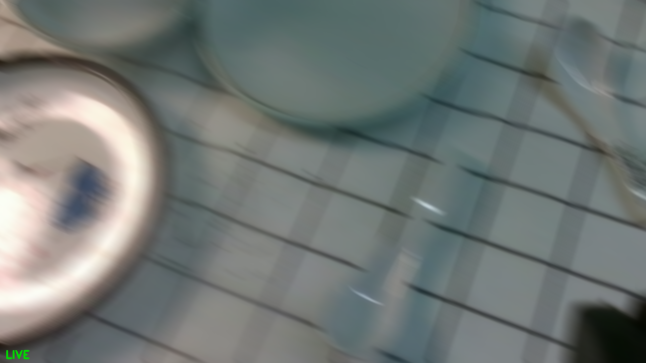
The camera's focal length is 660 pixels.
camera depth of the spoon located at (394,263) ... 377 mm
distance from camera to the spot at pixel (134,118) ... 424 mm
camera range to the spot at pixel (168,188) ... 399 mm
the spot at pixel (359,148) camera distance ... 413 mm
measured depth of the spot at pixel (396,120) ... 418 mm
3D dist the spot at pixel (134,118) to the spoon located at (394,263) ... 185 mm
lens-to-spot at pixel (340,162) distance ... 411 mm
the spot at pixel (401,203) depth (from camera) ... 395 mm
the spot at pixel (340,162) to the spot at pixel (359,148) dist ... 15 mm
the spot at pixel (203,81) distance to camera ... 447 mm
